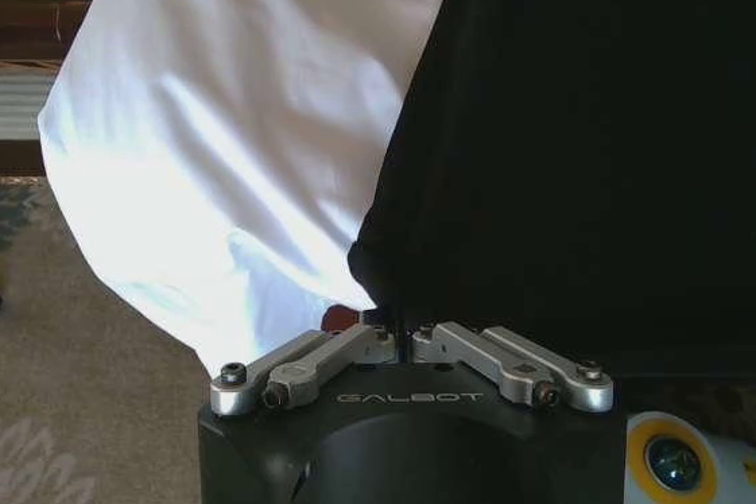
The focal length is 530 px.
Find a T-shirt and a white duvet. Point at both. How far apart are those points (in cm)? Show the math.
T-shirt: at (605, 108), depth ≈ 29.5 cm
White duvet: at (241, 95), depth ≈ 27.0 cm
Offset across the image ≈ 19.7 cm
Depth offset = 29.5 - 27.0 = 2.5 cm
Distance = √(offset across the image² + depth offset²) = √(19.7² + 2.5²) = 19.9 cm
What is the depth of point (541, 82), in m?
0.297
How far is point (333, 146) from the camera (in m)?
0.271
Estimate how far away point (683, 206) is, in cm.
27.7
